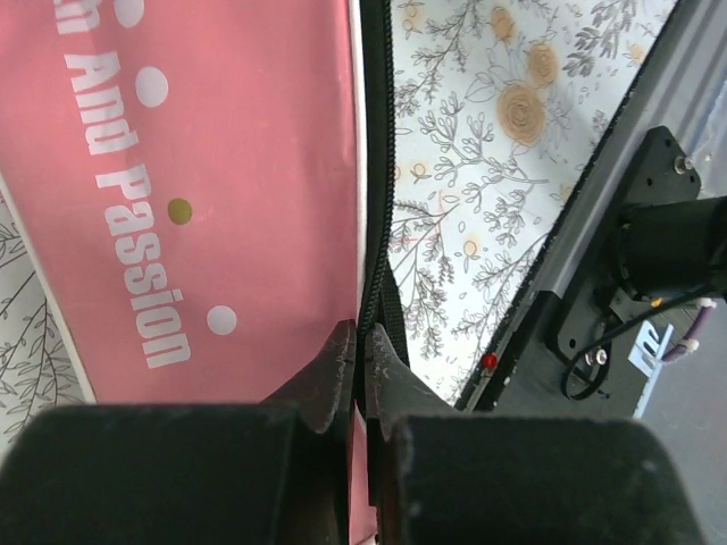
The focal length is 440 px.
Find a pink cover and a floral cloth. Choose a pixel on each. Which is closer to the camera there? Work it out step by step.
Pink cover: pixel (152, 114), depth ≈ 15.7 cm
Floral cloth: pixel (511, 85), depth ≈ 27.6 cm
Depths: 15.7 < 27.6
Closer: pink cover
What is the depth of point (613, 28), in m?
0.32
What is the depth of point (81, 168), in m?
0.16
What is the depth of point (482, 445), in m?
0.03
